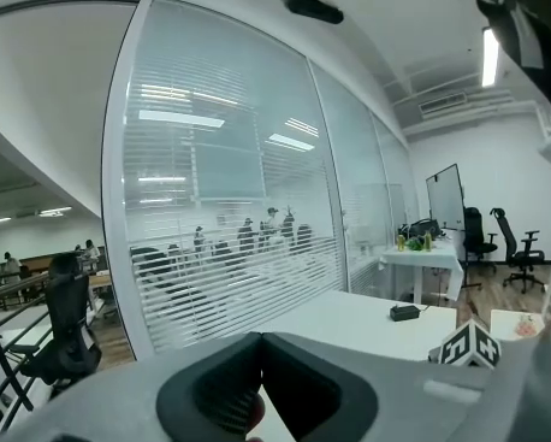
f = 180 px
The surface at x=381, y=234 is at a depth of 61.4in.
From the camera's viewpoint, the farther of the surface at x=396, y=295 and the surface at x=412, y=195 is the surface at x=412, y=195.
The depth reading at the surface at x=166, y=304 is 18.3in.
